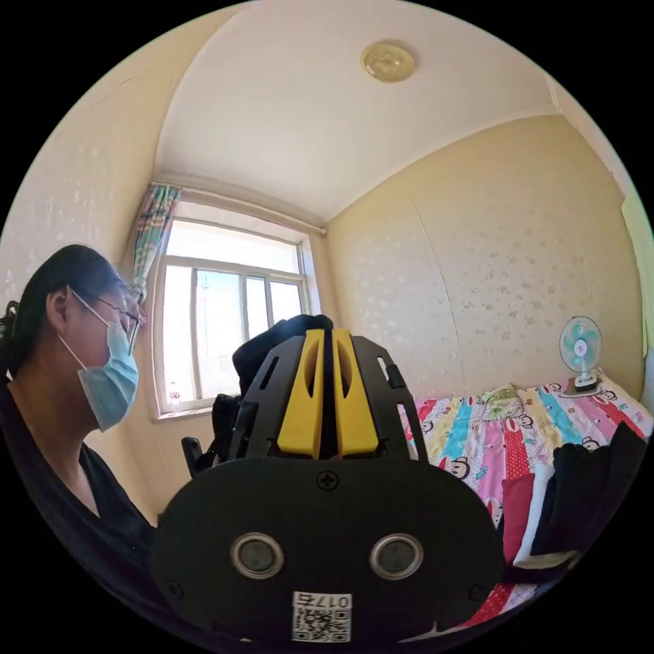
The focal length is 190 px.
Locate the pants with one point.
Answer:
(273,344)

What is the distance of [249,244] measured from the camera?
261.4cm

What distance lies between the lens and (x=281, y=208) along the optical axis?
101.93 inches

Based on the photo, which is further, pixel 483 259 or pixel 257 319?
pixel 257 319

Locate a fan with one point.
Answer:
(580,351)

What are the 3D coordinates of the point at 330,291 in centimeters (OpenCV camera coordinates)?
(4.1, -67.7, 299.8)

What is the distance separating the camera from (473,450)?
33.31 inches

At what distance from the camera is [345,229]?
2.762m

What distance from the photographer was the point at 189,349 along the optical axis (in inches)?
66.91

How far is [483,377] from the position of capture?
1491 mm

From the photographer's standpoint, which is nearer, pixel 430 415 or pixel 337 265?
pixel 430 415

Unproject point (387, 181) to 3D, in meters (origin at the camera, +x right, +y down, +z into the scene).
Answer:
(0.838, -2.130, 2.102)

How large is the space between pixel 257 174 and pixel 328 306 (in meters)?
2.188

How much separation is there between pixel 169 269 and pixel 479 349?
344.1 centimetres

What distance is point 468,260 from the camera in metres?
1.550

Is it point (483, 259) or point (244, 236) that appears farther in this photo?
point (244, 236)

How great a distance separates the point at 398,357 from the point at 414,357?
7.81 inches

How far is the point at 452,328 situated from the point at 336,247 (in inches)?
83.74

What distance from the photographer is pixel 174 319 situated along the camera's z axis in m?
1.649
